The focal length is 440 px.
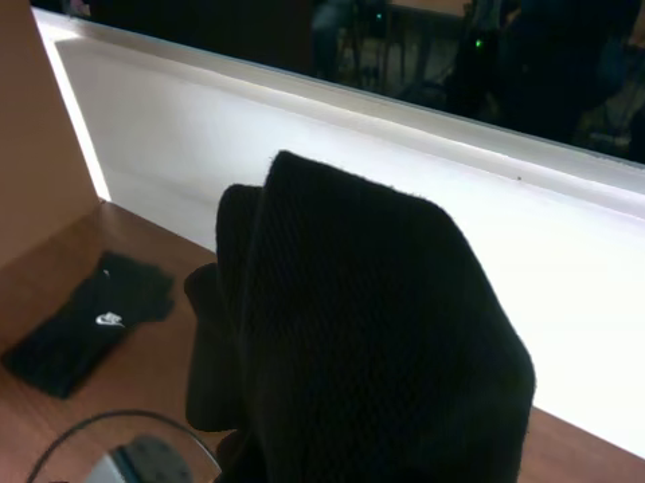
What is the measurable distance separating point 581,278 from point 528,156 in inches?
6.34

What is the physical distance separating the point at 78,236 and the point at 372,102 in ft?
2.323

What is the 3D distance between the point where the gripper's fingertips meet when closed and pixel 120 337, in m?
0.734

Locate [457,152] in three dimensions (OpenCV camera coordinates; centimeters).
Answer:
(15.6, -10.4, 51.2)

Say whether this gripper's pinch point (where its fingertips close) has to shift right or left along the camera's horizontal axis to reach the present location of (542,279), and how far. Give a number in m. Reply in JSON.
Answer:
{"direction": "right", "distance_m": 0.275}

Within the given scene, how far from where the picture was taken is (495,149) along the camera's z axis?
19.48 inches

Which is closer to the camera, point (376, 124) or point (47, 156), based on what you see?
point (376, 124)

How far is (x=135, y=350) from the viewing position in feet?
2.342

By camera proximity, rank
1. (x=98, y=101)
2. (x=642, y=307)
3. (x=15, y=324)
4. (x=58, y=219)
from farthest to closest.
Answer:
(x=58, y=219) → (x=98, y=101) → (x=15, y=324) → (x=642, y=307)

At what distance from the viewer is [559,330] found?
579mm

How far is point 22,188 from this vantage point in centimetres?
81.0

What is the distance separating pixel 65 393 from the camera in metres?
0.643

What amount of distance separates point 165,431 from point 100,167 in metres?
0.604

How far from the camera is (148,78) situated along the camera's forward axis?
0.702 metres

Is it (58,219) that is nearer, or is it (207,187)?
(207,187)

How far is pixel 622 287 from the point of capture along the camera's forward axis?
1.647 feet

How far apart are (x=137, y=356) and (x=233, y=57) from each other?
51.6 cm

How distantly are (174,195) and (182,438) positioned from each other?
45.9 cm

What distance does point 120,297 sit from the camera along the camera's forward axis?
2.512 feet

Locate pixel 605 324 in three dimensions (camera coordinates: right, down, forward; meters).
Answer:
(0.342, 0.100, 0.541)

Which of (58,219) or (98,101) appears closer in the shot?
(98,101)

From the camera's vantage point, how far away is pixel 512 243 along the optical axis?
0.541m

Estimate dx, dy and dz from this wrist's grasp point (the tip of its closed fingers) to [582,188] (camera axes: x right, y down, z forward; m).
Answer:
(0.276, -0.090, 0.371)

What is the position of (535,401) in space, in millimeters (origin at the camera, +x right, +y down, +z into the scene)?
(324, 245, 677)

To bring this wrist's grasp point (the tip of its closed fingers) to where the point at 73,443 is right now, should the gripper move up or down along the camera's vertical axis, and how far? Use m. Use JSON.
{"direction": "down", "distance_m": 0.252}

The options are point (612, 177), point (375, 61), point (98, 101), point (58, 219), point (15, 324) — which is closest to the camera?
point (612, 177)

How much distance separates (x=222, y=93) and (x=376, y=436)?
648 mm
